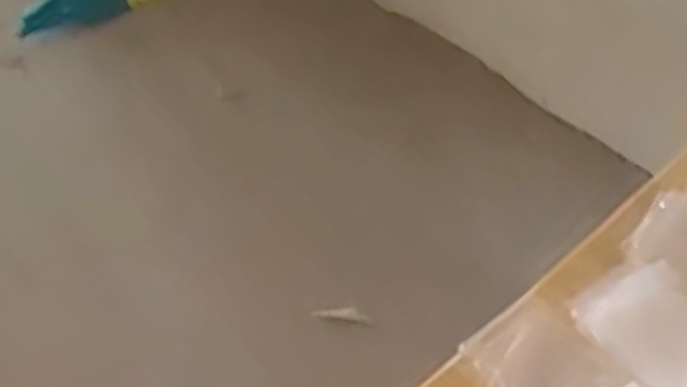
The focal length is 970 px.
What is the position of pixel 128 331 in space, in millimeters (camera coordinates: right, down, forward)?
(-230, 151, 1077)

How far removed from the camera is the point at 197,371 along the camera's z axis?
116.3cm

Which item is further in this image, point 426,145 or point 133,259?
point 426,145

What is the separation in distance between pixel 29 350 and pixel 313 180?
0.537 metres

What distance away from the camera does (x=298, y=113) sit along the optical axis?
149.0 centimetres

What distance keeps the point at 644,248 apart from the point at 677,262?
0.029m

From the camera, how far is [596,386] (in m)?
0.565

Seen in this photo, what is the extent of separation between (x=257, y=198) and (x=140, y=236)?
520mm

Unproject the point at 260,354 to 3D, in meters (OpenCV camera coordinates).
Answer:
(-0.100, 0.198, 1.200)

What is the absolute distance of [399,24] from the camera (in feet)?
4.756

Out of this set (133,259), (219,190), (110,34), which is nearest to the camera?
(133,259)

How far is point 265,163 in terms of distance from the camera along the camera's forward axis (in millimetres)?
1520

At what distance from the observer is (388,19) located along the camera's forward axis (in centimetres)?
145.8

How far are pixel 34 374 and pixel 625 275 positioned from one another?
0.725 m

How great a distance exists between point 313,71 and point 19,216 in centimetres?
70.4

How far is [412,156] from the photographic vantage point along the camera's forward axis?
4.776ft

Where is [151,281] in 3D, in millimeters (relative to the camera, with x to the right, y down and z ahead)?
(-195, 91, 1023)

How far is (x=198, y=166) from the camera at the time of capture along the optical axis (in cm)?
136.1

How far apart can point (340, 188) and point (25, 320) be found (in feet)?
1.834

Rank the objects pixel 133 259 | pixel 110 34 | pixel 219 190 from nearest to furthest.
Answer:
pixel 133 259 < pixel 219 190 < pixel 110 34

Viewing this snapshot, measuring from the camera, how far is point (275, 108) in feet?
4.952
